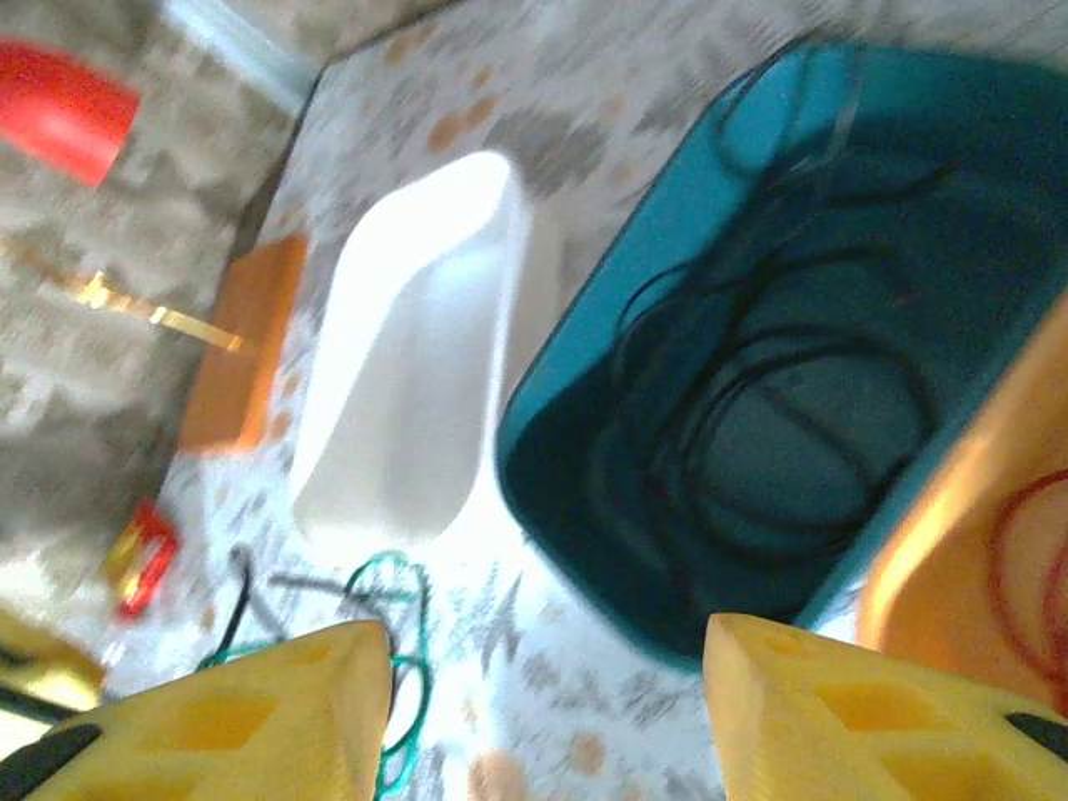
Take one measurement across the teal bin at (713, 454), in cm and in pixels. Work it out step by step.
Physical size ≈ 24.0 cm
Edges: (599, 606), (981, 59)
Apparent size = √((981 - 599)² + (606 - 59)²) = 667 px
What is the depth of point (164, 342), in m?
0.723
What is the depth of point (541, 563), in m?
0.348
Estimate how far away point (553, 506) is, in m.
0.310
